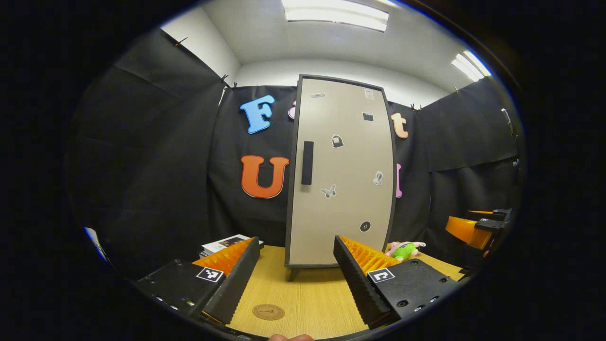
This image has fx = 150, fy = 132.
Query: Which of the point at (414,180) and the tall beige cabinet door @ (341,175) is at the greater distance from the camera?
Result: point at (414,180)
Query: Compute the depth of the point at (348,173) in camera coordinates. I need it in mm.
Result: 466
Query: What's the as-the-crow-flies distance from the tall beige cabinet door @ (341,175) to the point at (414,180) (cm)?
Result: 86.2
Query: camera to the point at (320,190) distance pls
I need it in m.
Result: 0.458
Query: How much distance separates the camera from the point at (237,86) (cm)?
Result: 102.7
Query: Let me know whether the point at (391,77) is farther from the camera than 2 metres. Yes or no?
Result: no
